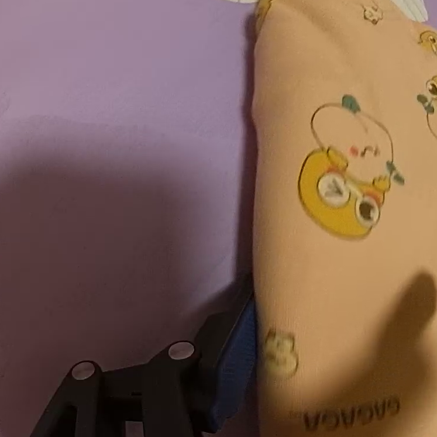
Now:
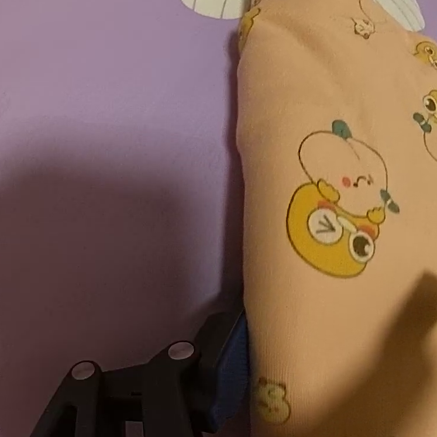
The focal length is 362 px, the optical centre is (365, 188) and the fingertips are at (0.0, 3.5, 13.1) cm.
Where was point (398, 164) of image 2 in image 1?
[403, 140]
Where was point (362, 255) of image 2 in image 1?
[367, 220]
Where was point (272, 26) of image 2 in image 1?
[288, 8]
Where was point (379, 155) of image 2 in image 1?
[385, 130]
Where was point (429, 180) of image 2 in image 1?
[432, 157]
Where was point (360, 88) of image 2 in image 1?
[368, 69]
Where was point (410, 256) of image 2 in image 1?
[413, 225]
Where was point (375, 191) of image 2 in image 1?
[381, 161]
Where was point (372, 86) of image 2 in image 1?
[378, 68]
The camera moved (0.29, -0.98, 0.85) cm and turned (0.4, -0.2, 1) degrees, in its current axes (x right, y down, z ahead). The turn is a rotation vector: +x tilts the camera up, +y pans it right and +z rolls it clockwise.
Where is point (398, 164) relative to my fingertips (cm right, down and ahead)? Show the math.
Match in image 1: (403, 140)
Lens distortion: small
Corrected for the turn = (403, 140) rotated by (-0.4, 0.2, -1) degrees = (403, 142)
Shift in y = 142 - 164 = -22 px
Pixels from centre = 142 - 188 = -46 px
Depth = (focal length * move down - pixels from centre * move ahead) / shift = (362 * (-0.98) - (-46) * 0.85) / (-22) = (-354.76 - (-39.1)) / (-22) = -315.66 / (-22) = 14.3 cm
Right of the camera = (x - centre x) * depth / focal length = (398 - 365) * 14.3 / 362 = 1.3 cm
Down from the camera = (y - centre y) * depth / focal length = (164 - 188) * 14.3 / 362 = -0.9 cm
From the fingertips = (right, down, depth) - fingertips = (1.3, -0.9, 14.3) - (0.0, 3.5, 13.1) = (1.3, -4.4, 1.2) cm
Between the fingers? no
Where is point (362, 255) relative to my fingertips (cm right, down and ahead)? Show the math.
Match in image 1: (367, 220)
Lens distortion: small
Corrected for the turn = (367, 220) rotated by (-0.4, 0.2, -1) degrees = (369, 222)
Shift in y = 222 - 255 = -33 px
Pixels from centre = 222 - 188 = 34 px
Depth = (focal length * move down - pixels from centre * move ahead) / shift = (362 * (-0.98) - 34 * 0.85) / (-33) = (-354.76 - 28.9) / (-33) = -383.66 / (-33) = 11.6 cm
Right of the camera = (x - centre x) * depth / focal length = (362 - 365) * 11.6 / 362 = -0.1 cm
Down from the camera = (y - centre y) * depth / focal length = (255 - 188) * 11.6 / 362 = 2.1 cm
From the fingertips = (right, down, depth) - fingertips = (-0.1, 2.1, 11.6) - (0.0, 3.5, 13.1) = (-0.1, -1.4, -1.5) cm
Between the fingers? maybe
